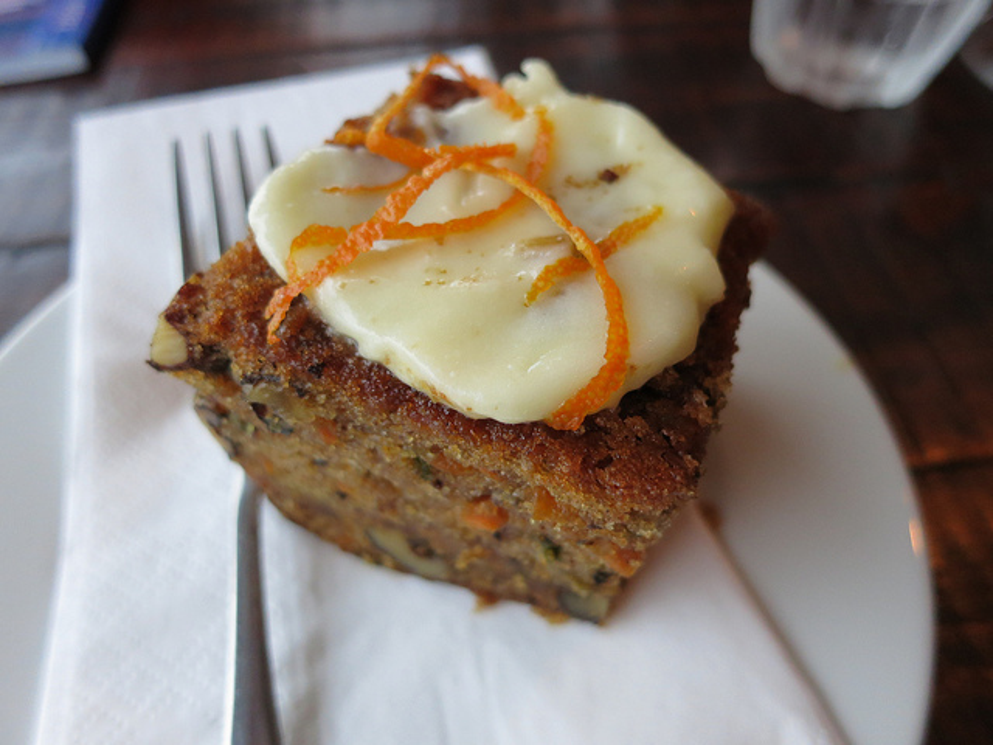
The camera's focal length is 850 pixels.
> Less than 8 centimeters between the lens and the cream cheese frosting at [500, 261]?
no
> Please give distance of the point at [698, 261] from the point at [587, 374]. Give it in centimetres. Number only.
2.3
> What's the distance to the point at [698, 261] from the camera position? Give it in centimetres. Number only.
10.5
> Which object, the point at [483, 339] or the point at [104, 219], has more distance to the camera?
point at [104, 219]
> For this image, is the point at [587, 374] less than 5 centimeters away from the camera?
no
